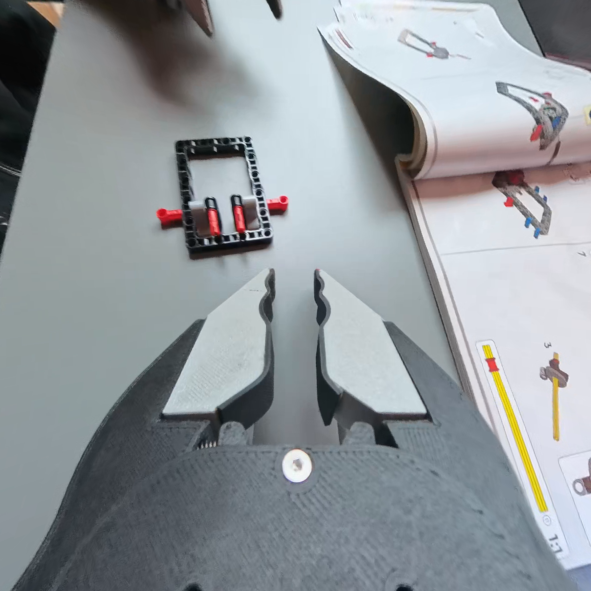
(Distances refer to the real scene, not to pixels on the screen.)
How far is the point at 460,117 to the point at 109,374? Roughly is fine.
11 inches
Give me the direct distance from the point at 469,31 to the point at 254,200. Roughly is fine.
13 inches
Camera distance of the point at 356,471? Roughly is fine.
2 inches
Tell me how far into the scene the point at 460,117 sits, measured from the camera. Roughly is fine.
7 inches
